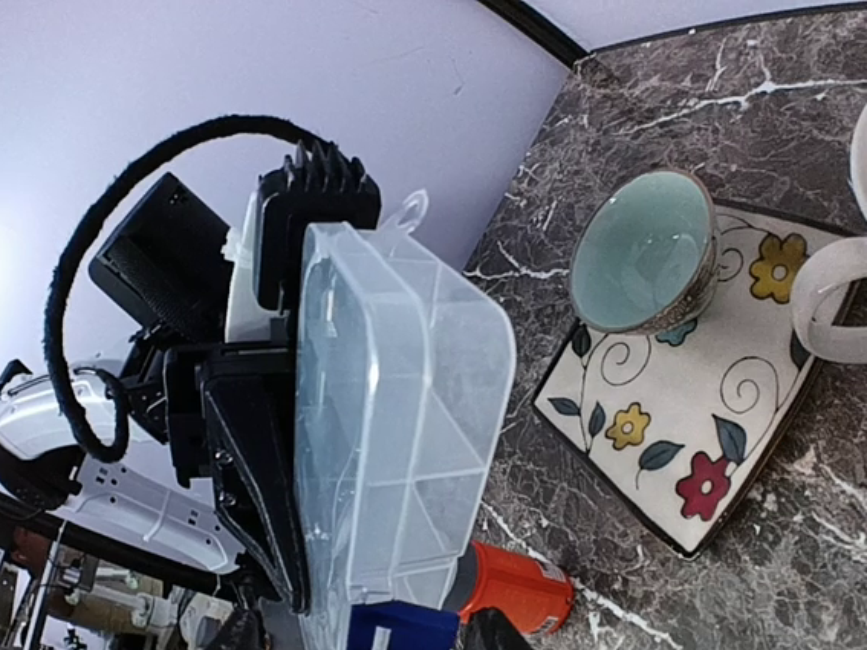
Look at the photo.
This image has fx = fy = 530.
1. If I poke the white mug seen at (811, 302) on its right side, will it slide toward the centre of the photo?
yes
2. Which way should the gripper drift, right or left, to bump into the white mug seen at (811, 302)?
right
